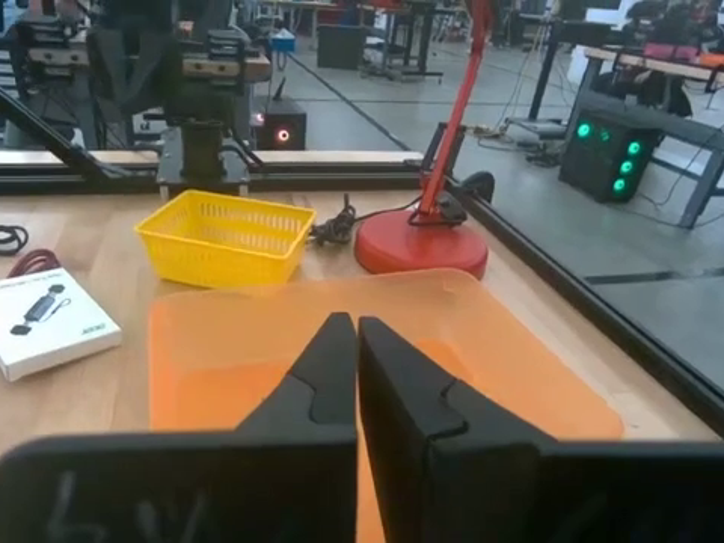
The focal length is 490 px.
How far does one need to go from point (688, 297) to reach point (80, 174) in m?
2.481

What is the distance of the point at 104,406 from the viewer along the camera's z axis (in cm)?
32.7

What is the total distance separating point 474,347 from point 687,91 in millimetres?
3525

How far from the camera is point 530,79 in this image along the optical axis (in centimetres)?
439.3

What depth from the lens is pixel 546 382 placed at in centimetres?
33.5

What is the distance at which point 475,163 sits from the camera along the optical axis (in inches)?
145.93

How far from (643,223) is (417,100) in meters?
2.237

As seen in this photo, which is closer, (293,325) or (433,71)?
(293,325)

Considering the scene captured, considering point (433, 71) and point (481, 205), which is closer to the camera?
point (481, 205)

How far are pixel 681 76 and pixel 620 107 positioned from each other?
341mm

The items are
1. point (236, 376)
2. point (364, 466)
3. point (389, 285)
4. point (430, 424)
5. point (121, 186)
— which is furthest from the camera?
point (121, 186)

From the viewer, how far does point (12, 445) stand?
0.288m

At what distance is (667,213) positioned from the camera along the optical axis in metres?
3.198

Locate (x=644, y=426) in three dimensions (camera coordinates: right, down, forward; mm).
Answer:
(211, 116, 387)

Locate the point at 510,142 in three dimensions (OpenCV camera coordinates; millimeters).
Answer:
(1155, -1015, 3975)

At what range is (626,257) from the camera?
2560mm

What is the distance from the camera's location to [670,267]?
2.518 metres
